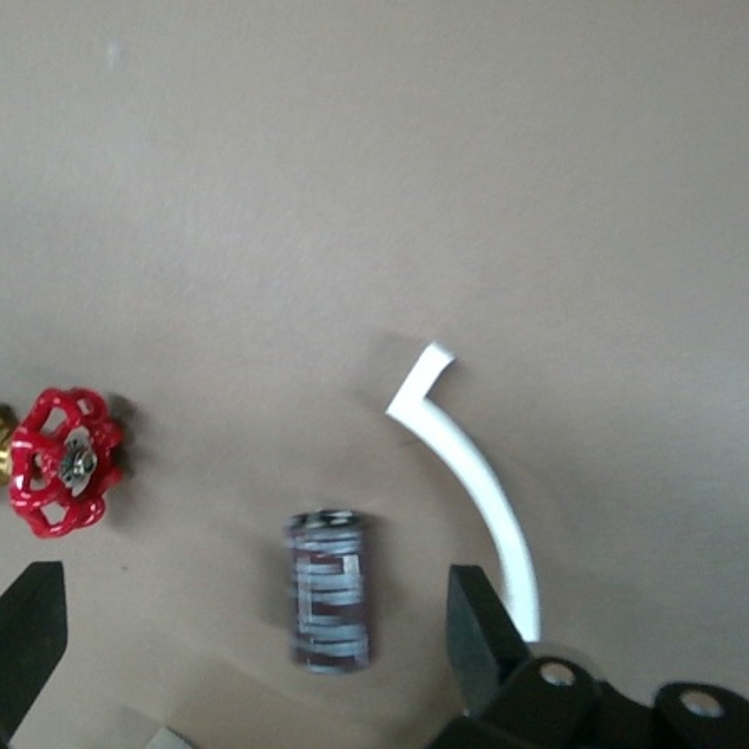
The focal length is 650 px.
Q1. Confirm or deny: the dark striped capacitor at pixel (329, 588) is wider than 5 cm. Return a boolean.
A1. False

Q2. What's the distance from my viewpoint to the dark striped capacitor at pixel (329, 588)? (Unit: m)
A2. I'd say 0.208 m.

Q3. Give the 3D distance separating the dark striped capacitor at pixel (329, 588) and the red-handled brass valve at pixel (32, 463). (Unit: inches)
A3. approx 4.0 in

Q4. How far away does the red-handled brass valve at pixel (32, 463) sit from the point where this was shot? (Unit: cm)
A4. Somewhere near 20.6 cm.

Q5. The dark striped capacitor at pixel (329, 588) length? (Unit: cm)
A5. That's around 5.1 cm.

